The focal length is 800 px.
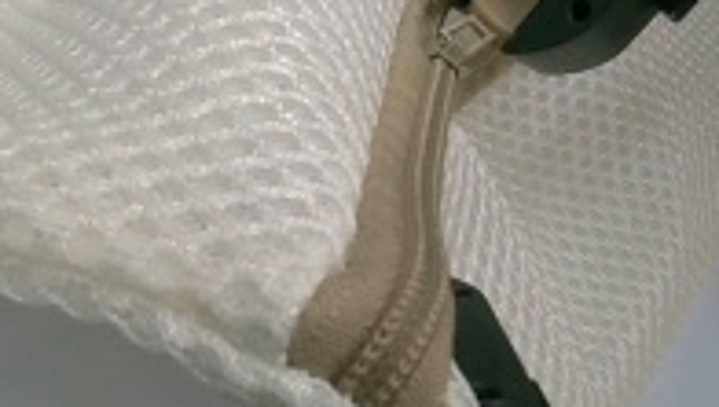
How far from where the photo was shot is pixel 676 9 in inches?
4.52

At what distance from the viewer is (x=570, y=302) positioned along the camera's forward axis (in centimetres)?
14.8

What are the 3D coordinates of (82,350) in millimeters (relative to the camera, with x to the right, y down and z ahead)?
(-44, 23, 122)

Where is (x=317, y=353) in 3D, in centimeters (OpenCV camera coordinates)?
(-0.4, 1.4, 7.2)

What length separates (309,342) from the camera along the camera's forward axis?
72 millimetres

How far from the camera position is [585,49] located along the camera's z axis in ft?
0.39

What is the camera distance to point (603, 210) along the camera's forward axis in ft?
0.54

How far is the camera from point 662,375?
0.551 ft

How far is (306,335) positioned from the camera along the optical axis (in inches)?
2.85

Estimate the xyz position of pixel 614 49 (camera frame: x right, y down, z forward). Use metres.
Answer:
(0.036, -0.022, 0.120)

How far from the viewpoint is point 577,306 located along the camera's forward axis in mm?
149

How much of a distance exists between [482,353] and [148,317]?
0.117 feet

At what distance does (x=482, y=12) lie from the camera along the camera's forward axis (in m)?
0.12
